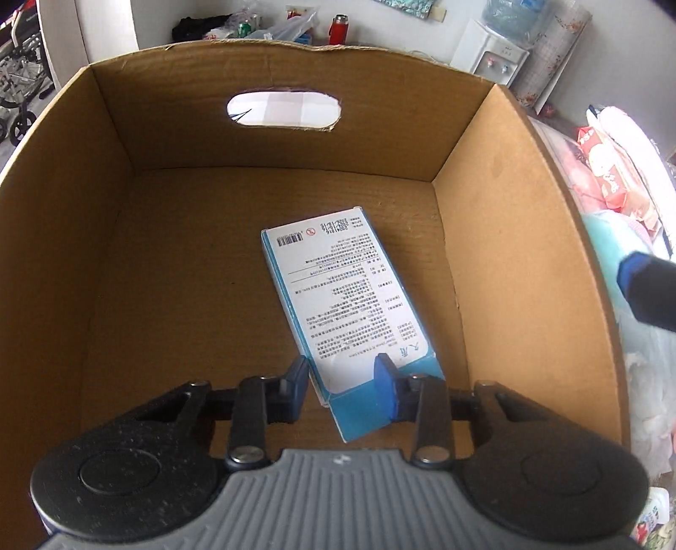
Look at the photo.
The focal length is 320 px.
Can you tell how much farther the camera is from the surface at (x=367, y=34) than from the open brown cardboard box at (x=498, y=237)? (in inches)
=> Roughly 43.3 inches.
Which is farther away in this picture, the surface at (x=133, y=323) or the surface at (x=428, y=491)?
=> The surface at (x=133, y=323).
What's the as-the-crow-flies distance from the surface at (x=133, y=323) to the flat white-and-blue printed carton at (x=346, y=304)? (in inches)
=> Roughly 5.7 inches.
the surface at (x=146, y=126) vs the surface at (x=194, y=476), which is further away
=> The surface at (x=146, y=126).
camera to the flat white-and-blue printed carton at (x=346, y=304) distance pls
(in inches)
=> Roughly 6.7 inches.
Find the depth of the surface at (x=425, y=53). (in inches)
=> Roughly 53.4 inches.
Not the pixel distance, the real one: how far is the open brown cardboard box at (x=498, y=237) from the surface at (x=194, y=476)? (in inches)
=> Roughly 7.5 inches.
